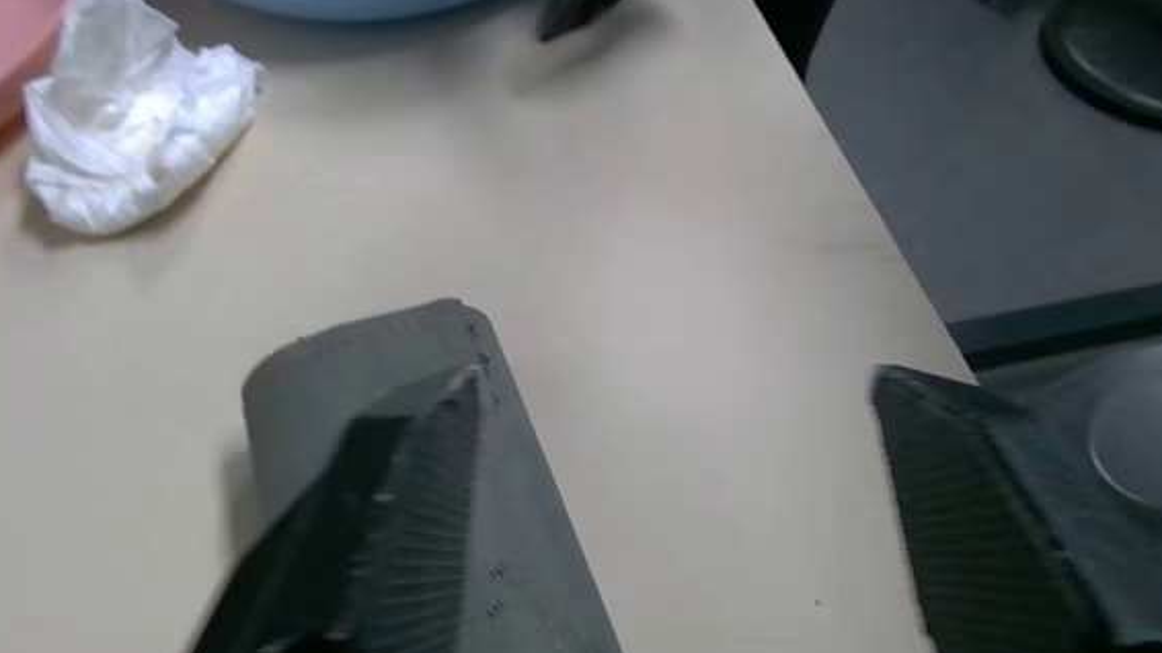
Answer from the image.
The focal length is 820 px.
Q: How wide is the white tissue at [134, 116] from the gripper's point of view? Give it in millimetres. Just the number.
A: 55
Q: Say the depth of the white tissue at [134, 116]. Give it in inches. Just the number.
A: 10
